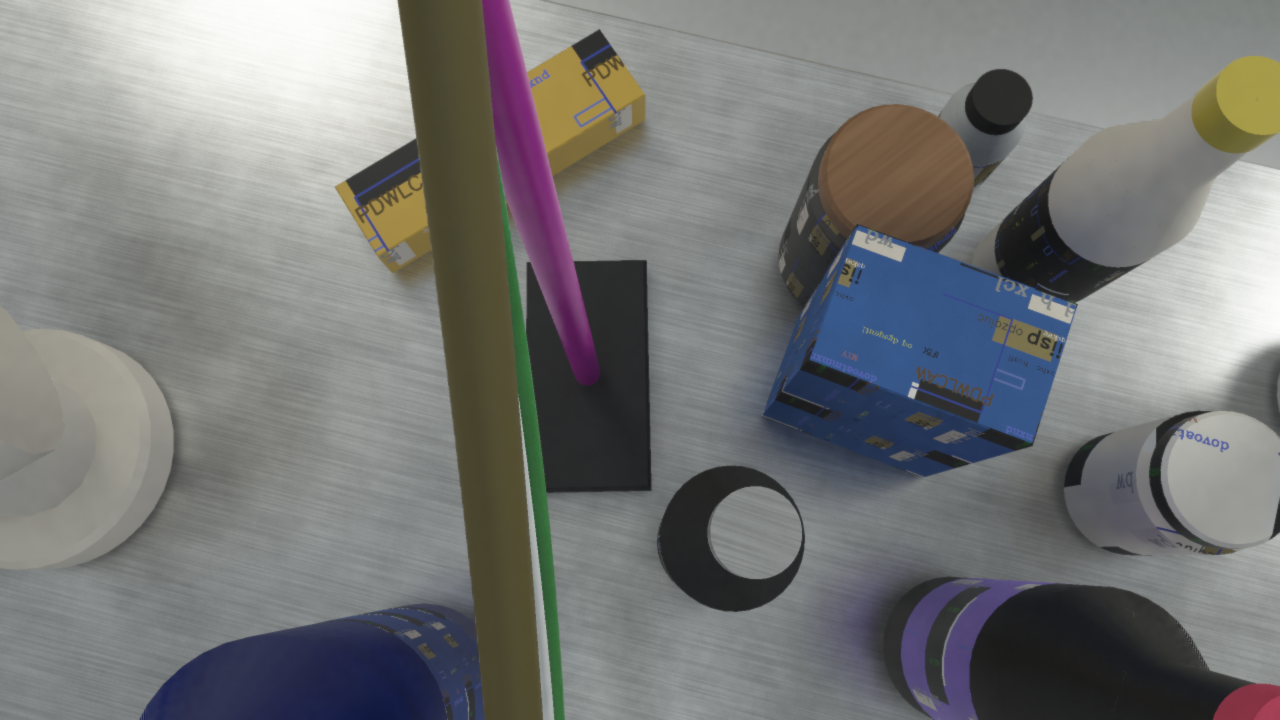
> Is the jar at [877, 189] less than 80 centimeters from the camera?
Yes
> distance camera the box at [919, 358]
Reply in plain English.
Close to 41.4 centimeters.
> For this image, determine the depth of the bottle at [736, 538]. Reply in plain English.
Depth: 33.7 centimeters.
